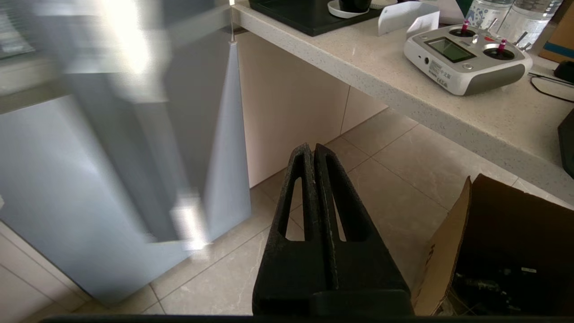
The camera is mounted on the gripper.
Along the viewing direction, how far away is pixel (132, 89), in cm? Tell me briefly.
Answer:
Depth: 63.3 centimeters.
How far away from the viewer does pixel (241, 63) sit, in cm? Tell me briefly.
Answer:
88.7 centimeters or so.
Can you tell how far pixel (110, 51) is from the camera, in cm? Tell me briefly.
Answer:
The depth is 56.8 centimeters.
